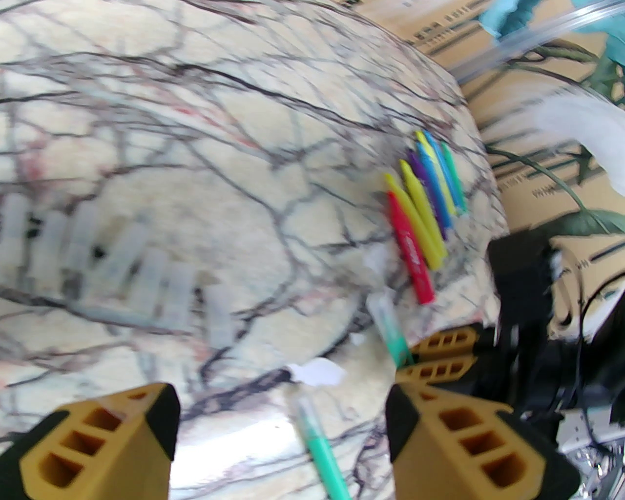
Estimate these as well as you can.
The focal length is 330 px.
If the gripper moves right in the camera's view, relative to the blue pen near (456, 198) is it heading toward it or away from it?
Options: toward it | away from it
toward it

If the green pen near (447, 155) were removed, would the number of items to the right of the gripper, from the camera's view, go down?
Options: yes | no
yes

